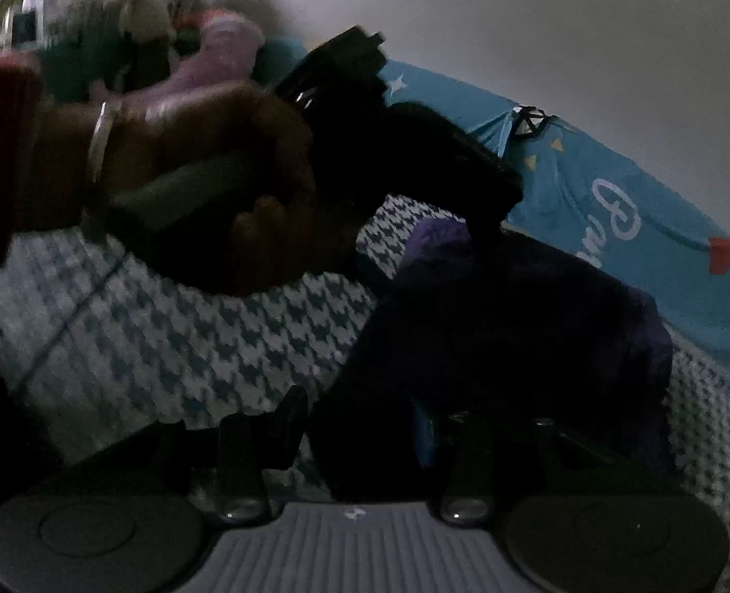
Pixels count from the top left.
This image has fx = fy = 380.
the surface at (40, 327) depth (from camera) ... 19.2 centimeters
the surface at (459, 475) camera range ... 6.5 centimeters
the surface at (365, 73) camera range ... 17.8 centimeters
